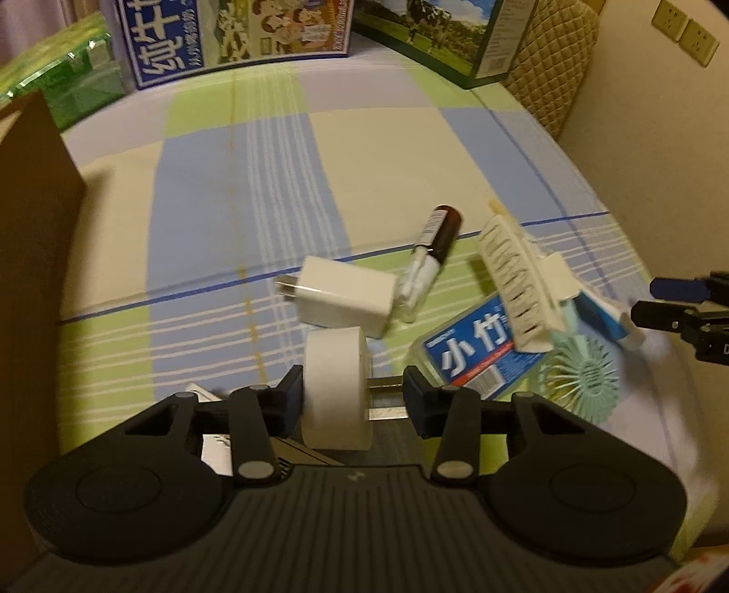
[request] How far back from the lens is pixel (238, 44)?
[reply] 31.0 centimeters from the camera.
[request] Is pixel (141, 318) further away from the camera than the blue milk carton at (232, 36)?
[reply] No.
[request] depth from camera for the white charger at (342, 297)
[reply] Looks like 17.3 centimeters.
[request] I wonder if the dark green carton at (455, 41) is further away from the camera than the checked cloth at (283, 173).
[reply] Yes.
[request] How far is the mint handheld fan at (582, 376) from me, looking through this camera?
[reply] The depth is 17.0 centimeters.
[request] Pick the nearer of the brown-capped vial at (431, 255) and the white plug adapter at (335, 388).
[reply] The nearer one is the white plug adapter.
